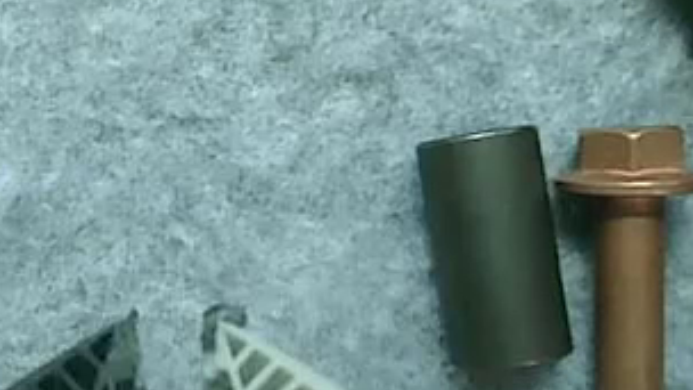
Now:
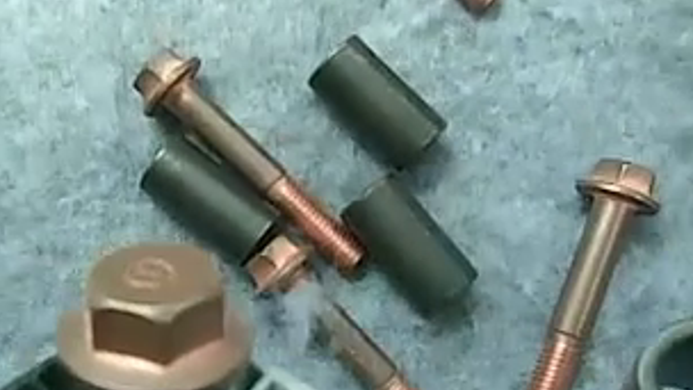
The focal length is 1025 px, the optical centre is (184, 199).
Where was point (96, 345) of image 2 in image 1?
moved
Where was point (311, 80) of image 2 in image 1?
out of view
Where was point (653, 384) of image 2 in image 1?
out of view
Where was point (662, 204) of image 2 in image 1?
out of view
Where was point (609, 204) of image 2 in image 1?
out of view
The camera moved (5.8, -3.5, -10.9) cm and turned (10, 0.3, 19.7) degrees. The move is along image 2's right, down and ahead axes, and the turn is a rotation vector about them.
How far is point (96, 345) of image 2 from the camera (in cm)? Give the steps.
Match in image 1: it moved, so can't triangulate
Depth ≈ 11.7 cm
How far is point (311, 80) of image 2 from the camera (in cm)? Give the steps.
Match in image 1: out of view, so can't triangulate
Depth ≈ 26.5 cm
